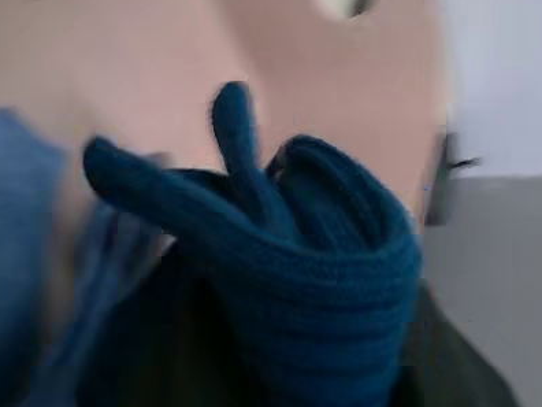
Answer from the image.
<question>Verify: the folded navy sock seen at (318, 295) has smaller depth from the camera than the spot at pixel (236, 65). Reply YES or NO.</question>
<answer>YES</answer>
<question>Is the camera more than 20 centimetres away from the spot at pixel (285, 180)? Reply YES or NO.</question>
<answer>NO</answer>
<question>Which one is more in the foreground, the spot at pixel (360, 239) or the spot at pixel (210, 29)? Reply in plain English.</question>
<answer>That would be the spot at pixel (360, 239).</answer>
<question>Tell me how far it is between the spot at pixel (210, 29) and the folded navy sock seen at (318, 295). (in cm) Round it. Reply in plain English.</question>
<answer>Roughly 26 centimetres.</answer>
